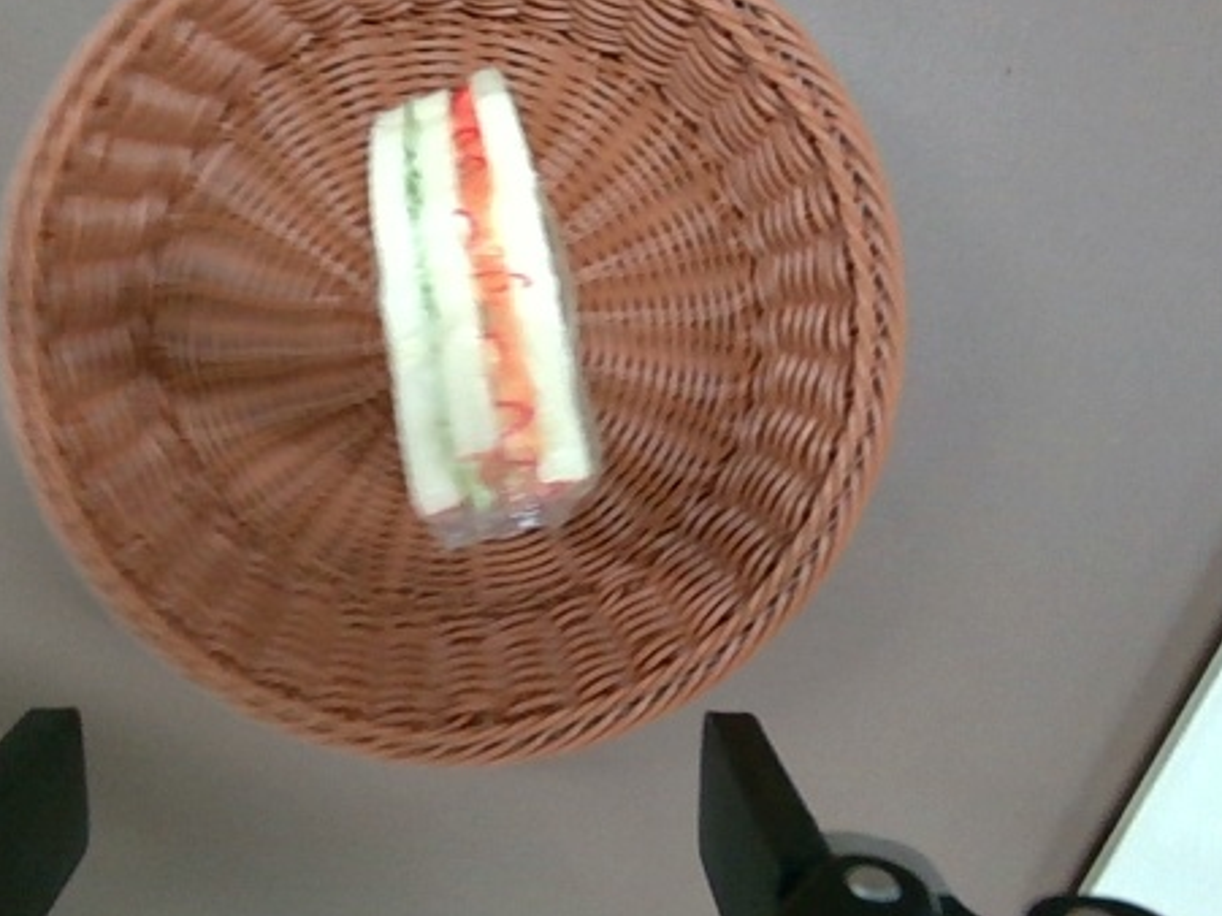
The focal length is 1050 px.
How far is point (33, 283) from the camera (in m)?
0.340
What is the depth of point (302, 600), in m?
0.394
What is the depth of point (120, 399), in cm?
37.6
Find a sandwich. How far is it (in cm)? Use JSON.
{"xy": [478, 307], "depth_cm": 28.2}
